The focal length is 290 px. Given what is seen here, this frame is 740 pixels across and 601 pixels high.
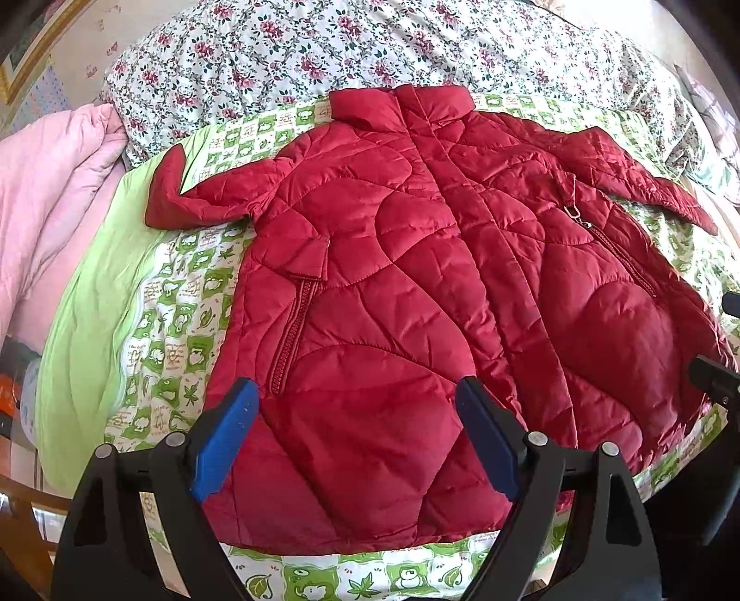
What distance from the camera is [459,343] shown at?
21.4 centimetres

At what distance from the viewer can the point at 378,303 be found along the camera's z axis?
24.0cm

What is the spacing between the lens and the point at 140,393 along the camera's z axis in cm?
24.8

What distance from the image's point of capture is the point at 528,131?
361 mm

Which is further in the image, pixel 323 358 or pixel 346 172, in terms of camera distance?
pixel 346 172

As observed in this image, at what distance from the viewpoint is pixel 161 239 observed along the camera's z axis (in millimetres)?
399

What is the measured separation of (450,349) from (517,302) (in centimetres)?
7.6

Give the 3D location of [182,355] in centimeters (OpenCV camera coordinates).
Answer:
(-19.7, 5.9, 27.6)

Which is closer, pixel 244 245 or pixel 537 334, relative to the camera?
pixel 537 334

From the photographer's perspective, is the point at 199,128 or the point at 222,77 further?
the point at 199,128

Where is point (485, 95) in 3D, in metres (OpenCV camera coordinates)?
(0.278, -0.447, 0.445)

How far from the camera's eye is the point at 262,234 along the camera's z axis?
0.307 meters

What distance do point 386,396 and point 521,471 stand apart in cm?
13.9

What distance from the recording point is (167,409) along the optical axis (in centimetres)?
22.1

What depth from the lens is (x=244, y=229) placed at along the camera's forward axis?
14.64 inches

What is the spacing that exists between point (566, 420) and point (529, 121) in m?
0.498

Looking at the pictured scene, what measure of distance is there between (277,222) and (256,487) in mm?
269
